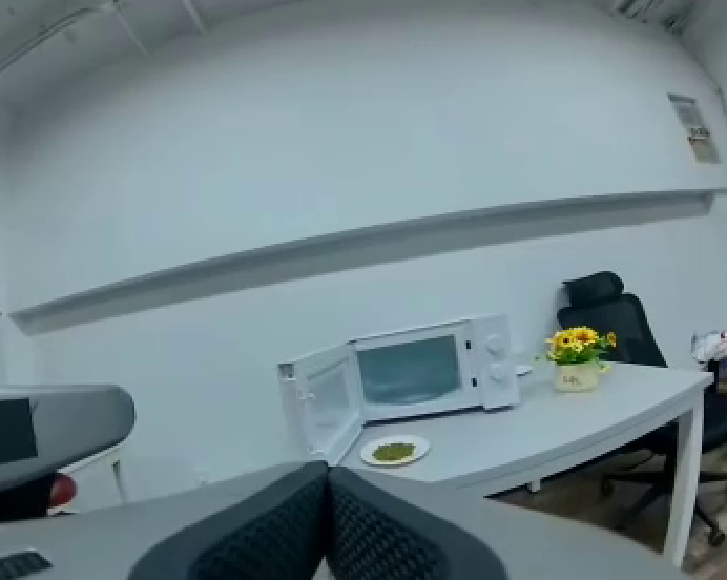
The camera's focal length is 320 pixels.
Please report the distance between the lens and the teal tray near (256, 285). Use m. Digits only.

not in this picture

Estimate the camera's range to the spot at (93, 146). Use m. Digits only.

1.48

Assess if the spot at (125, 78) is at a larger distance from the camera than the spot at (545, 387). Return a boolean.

true

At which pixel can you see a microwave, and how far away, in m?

(425, 370), 1.11 m

